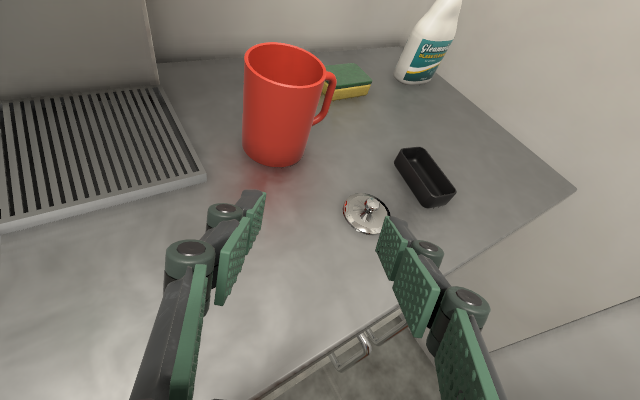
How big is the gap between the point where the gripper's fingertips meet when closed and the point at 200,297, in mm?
90

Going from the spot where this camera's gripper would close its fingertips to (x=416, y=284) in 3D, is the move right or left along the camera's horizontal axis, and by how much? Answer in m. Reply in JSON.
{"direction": "right", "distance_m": 0.039}

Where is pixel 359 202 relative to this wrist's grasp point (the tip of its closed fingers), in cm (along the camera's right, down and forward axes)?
(5.2, -1.6, 25.2)

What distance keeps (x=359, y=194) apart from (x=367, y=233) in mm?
63

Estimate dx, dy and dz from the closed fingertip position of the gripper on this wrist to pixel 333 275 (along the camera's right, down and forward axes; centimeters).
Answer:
(1.3, 6.6, 18.4)

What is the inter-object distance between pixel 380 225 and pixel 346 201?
55mm

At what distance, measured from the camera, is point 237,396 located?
0.861 feet

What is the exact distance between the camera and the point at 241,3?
0.53m

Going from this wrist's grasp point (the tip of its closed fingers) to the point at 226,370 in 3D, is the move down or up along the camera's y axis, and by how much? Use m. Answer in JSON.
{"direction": "down", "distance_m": 0.130}

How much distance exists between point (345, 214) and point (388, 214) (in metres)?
0.06

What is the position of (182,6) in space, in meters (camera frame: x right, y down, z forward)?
(-0.214, -0.301, 0.484)

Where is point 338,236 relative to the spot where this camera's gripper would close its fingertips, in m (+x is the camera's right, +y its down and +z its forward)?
(0.021, 0.026, 0.219)

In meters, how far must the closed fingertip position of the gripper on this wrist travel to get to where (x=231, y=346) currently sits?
0.18

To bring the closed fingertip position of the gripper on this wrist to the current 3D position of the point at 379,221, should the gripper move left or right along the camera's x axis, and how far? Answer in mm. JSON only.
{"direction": "right", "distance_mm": 76}

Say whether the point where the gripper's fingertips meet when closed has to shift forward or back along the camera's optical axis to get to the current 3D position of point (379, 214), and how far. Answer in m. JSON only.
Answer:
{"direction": "forward", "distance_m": 0.247}

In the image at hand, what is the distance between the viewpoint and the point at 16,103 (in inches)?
14.95

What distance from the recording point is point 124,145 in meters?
0.39

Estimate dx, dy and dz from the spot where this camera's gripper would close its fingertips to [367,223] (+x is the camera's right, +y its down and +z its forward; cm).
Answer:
(6.0, 1.1, 23.3)

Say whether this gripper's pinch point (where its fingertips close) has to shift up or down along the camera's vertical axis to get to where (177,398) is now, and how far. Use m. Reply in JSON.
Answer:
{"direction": "down", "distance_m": 0.021}

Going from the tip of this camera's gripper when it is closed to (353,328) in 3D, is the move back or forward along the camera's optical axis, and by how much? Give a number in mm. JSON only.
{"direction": "forward", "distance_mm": 152}
